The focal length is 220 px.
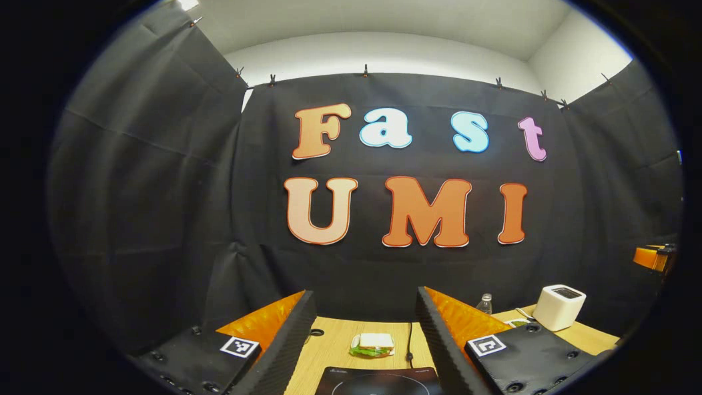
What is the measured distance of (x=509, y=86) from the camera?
3.099 ft

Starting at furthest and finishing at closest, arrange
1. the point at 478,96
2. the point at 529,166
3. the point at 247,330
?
the point at 478,96
the point at 529,166
the point at 247,330

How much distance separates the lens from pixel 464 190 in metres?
0.803

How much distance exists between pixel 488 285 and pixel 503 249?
0.647 ft

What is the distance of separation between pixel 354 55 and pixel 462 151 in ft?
3.103

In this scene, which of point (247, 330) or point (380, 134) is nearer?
point (247, 330)

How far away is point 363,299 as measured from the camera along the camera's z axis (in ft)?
2.644

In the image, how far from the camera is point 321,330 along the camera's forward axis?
63.5 cm

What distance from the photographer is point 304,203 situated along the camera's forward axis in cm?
90.4

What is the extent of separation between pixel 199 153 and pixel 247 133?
1.131 ft

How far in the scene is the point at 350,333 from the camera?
0.626 m

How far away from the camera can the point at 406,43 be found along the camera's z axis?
3.564ft

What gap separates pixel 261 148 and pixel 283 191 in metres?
0.290

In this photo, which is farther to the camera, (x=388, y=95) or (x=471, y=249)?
(x=388, y=95)

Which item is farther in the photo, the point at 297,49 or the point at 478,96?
the point at 297,49

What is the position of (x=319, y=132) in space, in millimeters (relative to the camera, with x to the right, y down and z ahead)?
(-153, -350, 963)

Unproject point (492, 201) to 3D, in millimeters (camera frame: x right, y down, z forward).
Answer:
(612, 18, 783)

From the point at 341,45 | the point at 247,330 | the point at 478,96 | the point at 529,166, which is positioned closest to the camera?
the point at 247,330

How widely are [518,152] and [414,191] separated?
23.87 inches

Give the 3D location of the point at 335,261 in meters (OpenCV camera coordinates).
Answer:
(-0.067, 0.298, 0.844)

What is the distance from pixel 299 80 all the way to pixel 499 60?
5.020 feet

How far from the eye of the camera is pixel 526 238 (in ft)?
2.398

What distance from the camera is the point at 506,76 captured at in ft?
3.202
